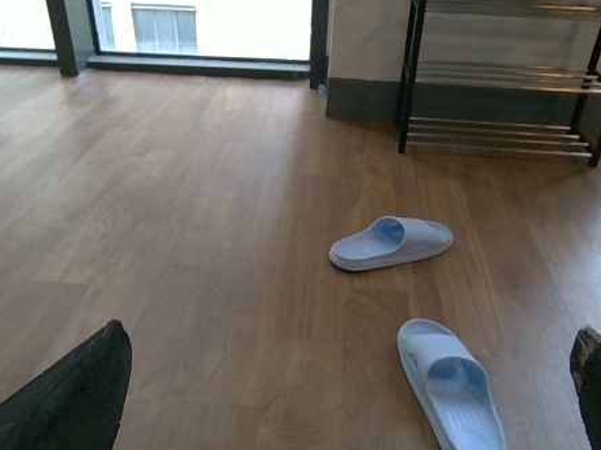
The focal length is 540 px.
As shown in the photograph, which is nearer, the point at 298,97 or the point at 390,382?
the point at 390,382

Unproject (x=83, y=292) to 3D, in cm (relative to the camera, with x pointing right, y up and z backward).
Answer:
(-35.4, -11.1, -88.2)

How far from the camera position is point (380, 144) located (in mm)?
1365

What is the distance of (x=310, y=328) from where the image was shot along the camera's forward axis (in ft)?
2.70

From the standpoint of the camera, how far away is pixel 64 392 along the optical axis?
78mm

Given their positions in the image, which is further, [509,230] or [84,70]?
[84,70]

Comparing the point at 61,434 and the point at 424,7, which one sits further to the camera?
the point at 424,7

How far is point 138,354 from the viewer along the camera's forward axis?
0.77m

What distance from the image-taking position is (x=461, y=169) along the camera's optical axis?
1257 millimetres

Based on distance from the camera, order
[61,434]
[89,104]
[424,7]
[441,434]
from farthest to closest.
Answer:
1. [89,104]
2. [424,7]
3. [441,434]
4. [61,434]

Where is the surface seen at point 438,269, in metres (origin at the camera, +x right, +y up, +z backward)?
(0.238, -0.078, -0.942)

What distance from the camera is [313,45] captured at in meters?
1.67

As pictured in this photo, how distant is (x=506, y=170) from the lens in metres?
1.25

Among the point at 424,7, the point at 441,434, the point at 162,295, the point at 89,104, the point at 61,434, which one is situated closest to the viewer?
the point at 61,434

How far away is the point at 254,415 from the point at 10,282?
500mm

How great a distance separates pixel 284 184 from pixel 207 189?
0.17 metres

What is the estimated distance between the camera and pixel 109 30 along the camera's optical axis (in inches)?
77.25

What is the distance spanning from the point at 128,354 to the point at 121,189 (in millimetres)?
1136

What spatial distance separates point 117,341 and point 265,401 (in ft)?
2.14

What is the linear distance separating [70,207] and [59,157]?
0.26 m

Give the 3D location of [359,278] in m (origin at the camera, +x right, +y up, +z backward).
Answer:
(0.100, -0.090, -0.926)

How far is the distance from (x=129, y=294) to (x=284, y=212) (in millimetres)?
355

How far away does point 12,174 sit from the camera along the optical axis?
122.5cm
